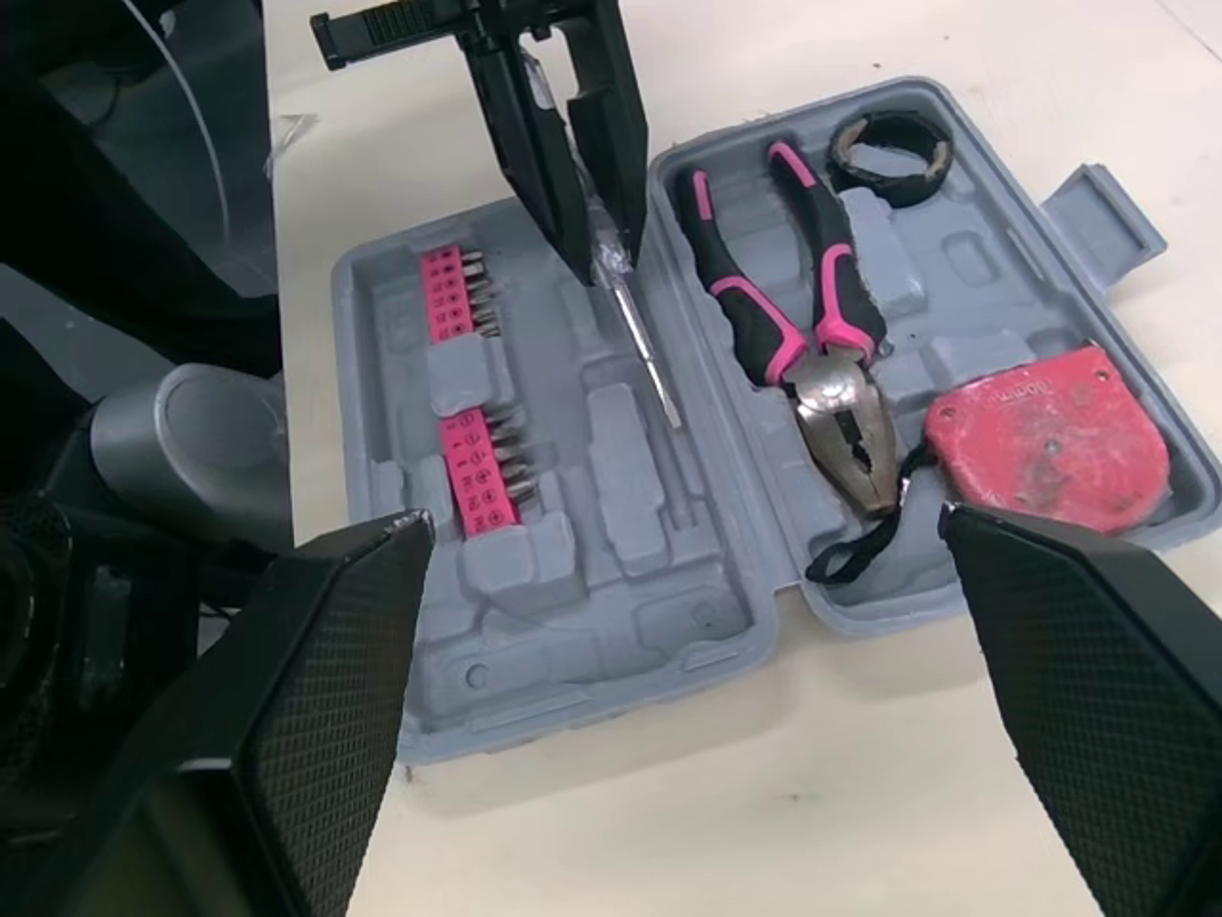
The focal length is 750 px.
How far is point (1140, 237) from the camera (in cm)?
22.5
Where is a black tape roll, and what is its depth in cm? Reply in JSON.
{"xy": [900, 182], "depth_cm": 27.4}
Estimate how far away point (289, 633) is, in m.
0.064
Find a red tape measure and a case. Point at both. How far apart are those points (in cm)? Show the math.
Red tape measure: at (1047, 438), depth: about 21.4 cm
Case: at (611, 650), depth: about 22.1 cm
Offset in the image plane: about 14.0 cm
Depth offset = 22.1 - 21.4 = 0.7 cm
Total distance = sqrt(offset in the image plane^2 + depth offset^2) = sqrt(14.0^2 + 0.7^2) = 14.0 cm
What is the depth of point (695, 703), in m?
0.216
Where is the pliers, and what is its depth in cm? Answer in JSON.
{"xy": [835, 398], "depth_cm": 23.7}
